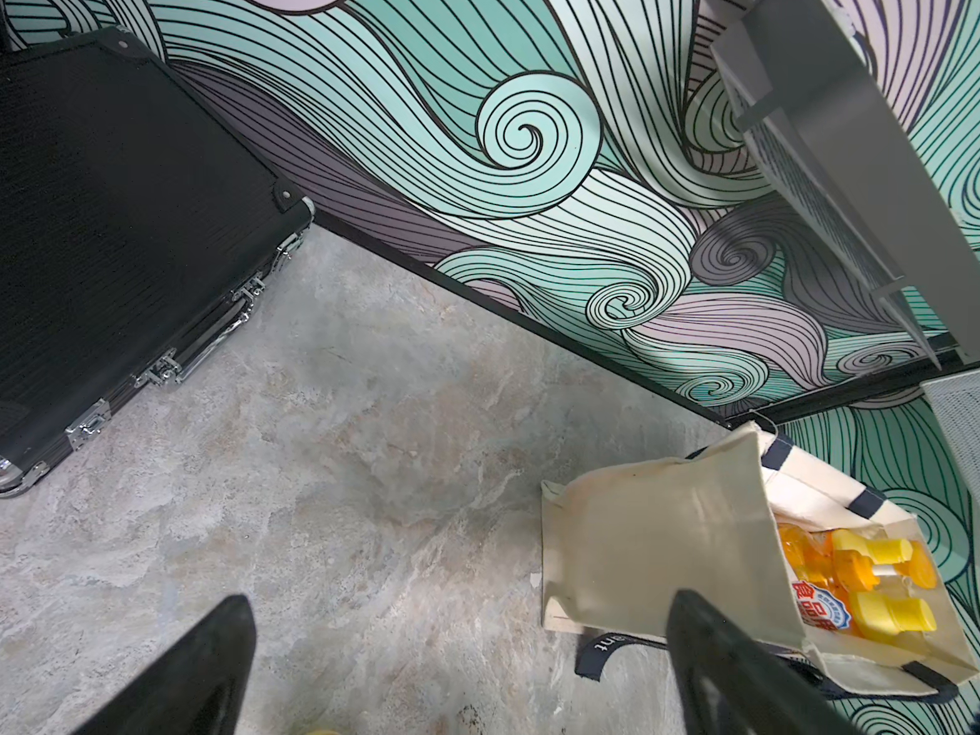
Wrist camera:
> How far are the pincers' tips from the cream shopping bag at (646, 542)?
343 mm
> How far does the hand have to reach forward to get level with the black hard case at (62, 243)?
216 mm
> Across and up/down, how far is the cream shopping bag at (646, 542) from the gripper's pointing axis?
168 mm right, 214 mm down
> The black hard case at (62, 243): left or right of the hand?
Left
